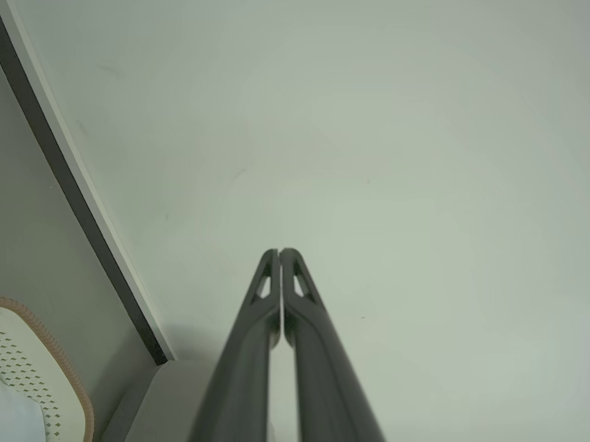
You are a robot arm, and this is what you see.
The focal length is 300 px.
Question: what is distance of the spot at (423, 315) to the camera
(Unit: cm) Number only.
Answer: 74.1

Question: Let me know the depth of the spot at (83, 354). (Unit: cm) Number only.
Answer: 58.8

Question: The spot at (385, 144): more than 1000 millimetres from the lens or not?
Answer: No.

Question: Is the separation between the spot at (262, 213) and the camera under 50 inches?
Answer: Yes.

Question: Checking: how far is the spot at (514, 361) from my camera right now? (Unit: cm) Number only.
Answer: 80.9

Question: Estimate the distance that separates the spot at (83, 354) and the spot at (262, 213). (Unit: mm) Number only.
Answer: 489

